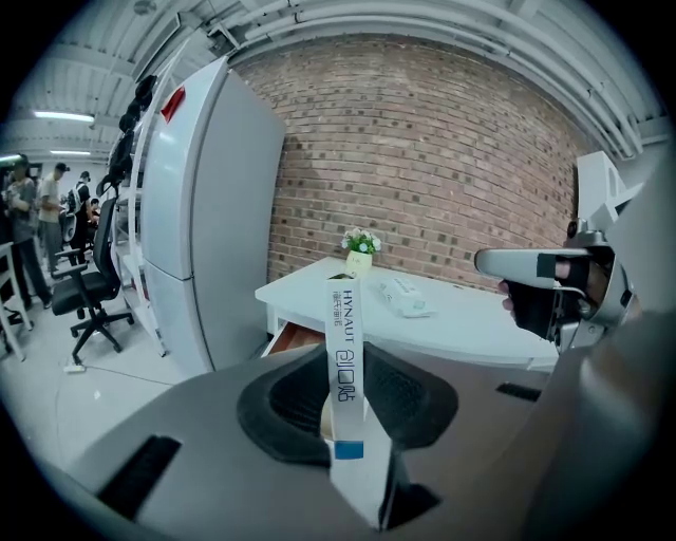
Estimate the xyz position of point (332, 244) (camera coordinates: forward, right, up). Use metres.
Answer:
(0.900, -0.040, 0.138)

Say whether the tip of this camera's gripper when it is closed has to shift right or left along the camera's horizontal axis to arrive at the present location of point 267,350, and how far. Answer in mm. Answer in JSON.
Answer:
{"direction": "left", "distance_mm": 211}

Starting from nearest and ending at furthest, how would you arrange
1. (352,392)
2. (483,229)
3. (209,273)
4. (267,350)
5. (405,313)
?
(352,392) < (405,313) < (267,350) < (209,273) < (483,229)

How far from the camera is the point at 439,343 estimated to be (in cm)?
27.8

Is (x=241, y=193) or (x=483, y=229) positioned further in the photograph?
(x=483, y=229)

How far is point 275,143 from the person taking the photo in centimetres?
68.9

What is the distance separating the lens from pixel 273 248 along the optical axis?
38.91 inches

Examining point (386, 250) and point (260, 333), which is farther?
point (260, 333)

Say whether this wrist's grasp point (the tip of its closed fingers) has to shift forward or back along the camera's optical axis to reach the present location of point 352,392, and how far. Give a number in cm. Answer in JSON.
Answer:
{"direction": "back", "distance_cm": 2.0}

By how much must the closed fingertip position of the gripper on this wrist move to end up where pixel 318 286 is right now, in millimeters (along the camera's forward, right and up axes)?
(360, -70, -1)

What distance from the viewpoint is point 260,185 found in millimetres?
707

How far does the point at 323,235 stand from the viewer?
89.8 cm

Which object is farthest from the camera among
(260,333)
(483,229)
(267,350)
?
(260,333)

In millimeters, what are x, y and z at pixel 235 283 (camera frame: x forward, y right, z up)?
(711, -520, -75)

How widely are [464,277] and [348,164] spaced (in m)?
0.912

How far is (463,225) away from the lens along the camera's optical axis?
2.359ft

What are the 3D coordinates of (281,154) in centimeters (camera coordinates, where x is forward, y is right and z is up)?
(83.2, -35.8, 70.7)

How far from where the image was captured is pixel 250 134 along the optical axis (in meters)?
0.527

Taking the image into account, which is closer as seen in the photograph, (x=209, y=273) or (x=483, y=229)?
(x=209, y=273)

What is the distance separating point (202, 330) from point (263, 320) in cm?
50.0

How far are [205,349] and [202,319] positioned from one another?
160 mm

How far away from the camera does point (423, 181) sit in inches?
28.18

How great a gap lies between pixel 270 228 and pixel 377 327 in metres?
0.909

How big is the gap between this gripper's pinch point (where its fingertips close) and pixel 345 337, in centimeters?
1.7

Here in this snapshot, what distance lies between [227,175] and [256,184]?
0.178 meters

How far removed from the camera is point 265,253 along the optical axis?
2.988 feet

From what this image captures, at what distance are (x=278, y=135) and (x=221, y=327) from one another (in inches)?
41.10
